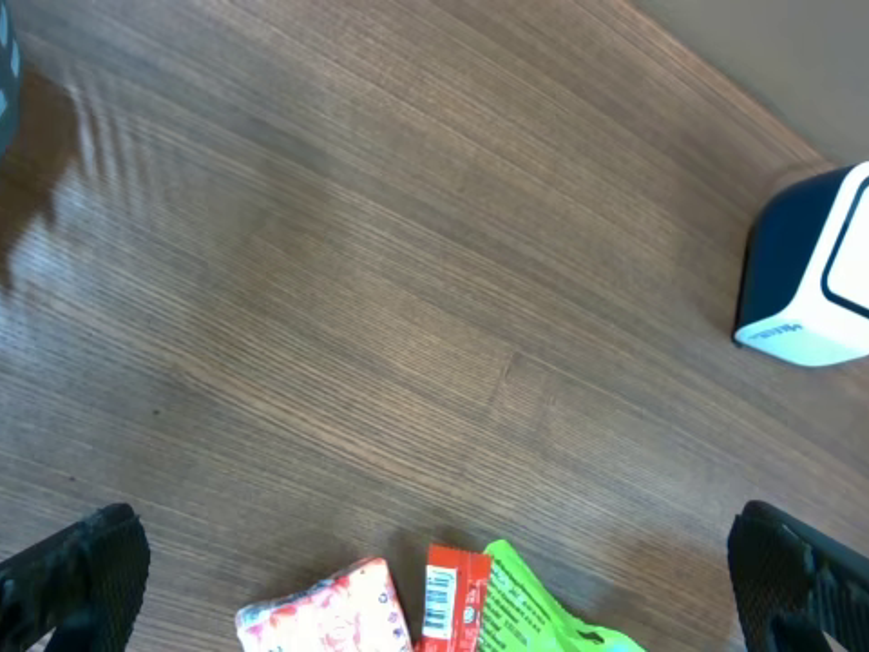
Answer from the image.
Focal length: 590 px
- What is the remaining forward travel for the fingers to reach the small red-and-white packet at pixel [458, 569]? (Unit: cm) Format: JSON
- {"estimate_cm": 14.8}
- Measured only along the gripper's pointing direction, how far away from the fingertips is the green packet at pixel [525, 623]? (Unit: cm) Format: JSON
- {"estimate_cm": 14.2}
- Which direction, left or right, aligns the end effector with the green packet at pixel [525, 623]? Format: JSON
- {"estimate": "right"}
